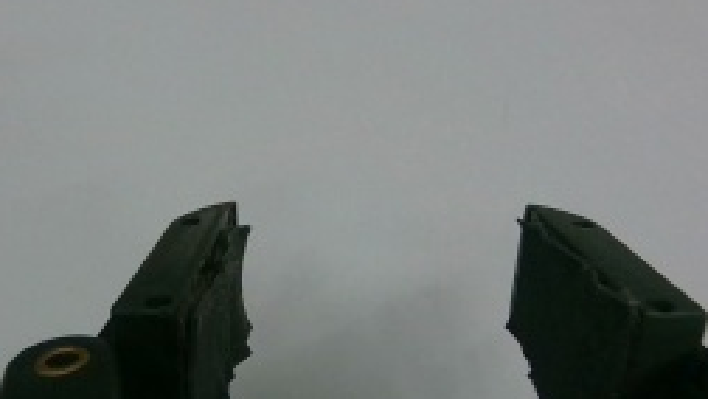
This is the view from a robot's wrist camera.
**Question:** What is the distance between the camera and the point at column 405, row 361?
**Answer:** about 0.148 m

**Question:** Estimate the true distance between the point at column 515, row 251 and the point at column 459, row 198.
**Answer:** about 0.023 m

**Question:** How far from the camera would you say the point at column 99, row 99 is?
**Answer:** about 0.195 m

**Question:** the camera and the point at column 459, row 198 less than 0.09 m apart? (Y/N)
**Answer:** N

